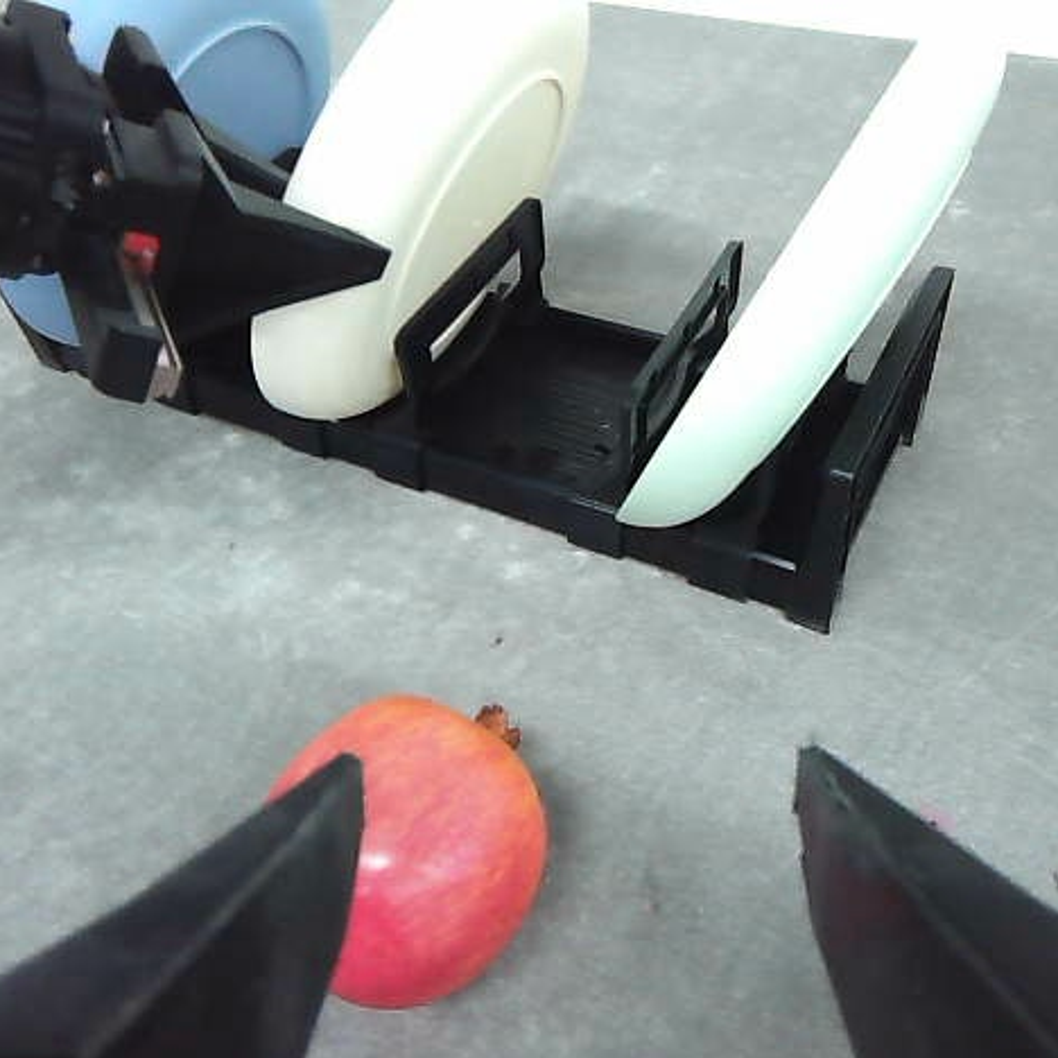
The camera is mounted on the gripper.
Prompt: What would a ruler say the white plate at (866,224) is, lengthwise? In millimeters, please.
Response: 150 mm

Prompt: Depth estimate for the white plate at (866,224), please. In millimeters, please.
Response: 244 mm

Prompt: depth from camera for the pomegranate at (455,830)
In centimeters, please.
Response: 25.5 cm

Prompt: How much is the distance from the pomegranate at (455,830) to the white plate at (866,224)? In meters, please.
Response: 0.178 m

